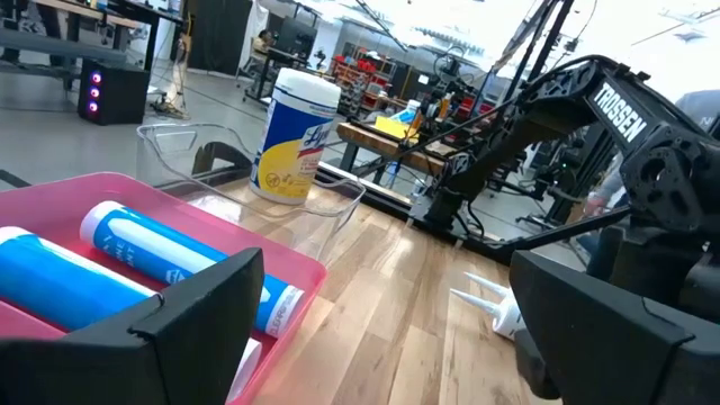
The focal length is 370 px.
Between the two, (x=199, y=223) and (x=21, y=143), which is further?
(x=21, y=143)

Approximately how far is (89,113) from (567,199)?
4.34 meters

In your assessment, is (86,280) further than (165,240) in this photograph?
No

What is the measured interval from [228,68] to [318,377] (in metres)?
5.34

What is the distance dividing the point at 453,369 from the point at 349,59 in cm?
513.8

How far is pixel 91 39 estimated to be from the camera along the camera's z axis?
127.45 inches

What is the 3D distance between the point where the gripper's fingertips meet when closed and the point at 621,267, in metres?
0.25

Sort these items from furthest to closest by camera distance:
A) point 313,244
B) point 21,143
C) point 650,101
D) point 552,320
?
1. point 21,143
2. point 313,244
3. point 650,101
4. point 552,320

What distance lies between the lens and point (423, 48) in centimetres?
492.9

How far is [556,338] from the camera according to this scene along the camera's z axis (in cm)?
8.7

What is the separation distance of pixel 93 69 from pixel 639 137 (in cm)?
360.0

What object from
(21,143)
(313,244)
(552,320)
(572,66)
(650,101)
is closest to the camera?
(552,320)

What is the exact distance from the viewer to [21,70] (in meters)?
2.93

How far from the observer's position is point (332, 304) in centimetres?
43.0

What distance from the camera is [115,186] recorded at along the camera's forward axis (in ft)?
1.24

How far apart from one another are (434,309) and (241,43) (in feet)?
17.48

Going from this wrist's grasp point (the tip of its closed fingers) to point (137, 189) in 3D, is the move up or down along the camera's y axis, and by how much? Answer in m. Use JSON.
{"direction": "up", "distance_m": 0.036}

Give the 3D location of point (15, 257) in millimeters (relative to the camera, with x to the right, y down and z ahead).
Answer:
(-248, 37, 257)

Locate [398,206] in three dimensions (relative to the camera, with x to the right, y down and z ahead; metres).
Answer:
(0.084, 0.003, 0.857)

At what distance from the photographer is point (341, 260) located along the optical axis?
1.764 ft

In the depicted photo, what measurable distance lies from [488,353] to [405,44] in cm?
510.9

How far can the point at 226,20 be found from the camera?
467.0 centimetres

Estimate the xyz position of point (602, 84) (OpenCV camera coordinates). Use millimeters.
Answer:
(258, -130, 388)

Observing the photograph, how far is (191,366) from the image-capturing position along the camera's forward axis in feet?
0.23

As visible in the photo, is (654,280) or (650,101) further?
(650,101)

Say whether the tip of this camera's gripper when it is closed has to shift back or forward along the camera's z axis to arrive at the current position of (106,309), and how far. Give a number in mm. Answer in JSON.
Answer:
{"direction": "forward", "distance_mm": 138}

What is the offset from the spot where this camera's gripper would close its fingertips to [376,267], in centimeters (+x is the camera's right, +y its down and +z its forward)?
(1.0, 7.5, 44.8)
